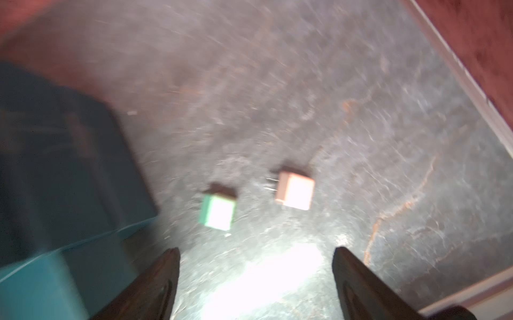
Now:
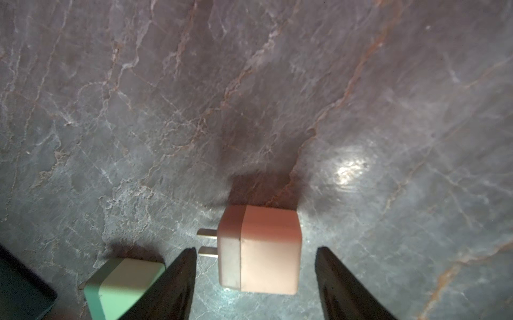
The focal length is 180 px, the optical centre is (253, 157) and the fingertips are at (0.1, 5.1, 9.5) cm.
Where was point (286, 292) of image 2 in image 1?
[304, 207]
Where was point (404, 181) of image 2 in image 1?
[355, 174]
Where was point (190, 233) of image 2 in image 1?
[257, 184]
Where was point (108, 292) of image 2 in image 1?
[218, 198]
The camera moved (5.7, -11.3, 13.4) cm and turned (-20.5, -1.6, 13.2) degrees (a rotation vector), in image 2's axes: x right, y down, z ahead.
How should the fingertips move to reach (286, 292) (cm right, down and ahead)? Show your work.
Match in image 1: (304, 207)
Lens distortion: small
Without the rotation = (304, 207) rotated by (20.5, 1.6, -13.2) degrees = (311, 129)
Disparity in y = 129 - 292 = -163 px
Pixels from centre = 129 - 157 = -28 px
Depth = (focal length * move down - pixels from centre * move ahead) / disparity = (180 * (-11.3) - (-28) * 13.4) / (-163) = (-2034 - (-375.2)) / (-163) = -1658.8 / (-163) = 10.2 cm
Right of the camera ~ 1.9 cm
Down from the camera ~ 7.2 cm
From the fingertips = (right, down, depth) - fingertips = (1.9, 7.2, 10.2) - (0.1, 5.1, 9.5) = (1.8, 2.1, 0.7) cm
Would closing now pinch that exact spot? no
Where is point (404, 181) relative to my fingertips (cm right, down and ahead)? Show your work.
Match in image 1: (355, 174)
Lens distortion: small
Without the rotation = (355, 174) rotated by (20.5, 1.6, -13.2) degrees = (361, 82)
Disparity in y = 82 - 181 = -99 px
Pixels from centre = 82 - 157 = -75 px
Depth = (focal length * move down - pixels from centre * move ahead) / disparity = (180 * (-11.3) - (-75) * 13.4) / (-99) = (-2034 - (-1005)) / (-99) = -1029 / (-99) = 10.4 cm
Right of the camera = (x - centre x) * depth / focal length = (404 - 253) * 10.4 / 180 = 8.7 cm
Down from the camera = (y - centre y) * depth / focal length = (181 - 157) * 10.4 / 180 = 1.4 cm
From the fingertips = (right, down, depth) - fingertips = (8.7, 1.4, 10.4) - (0.1, 5.1, 9.5) = (8.6, -3.7, 0.9) cm
Would closing now pinch that exact spot? no
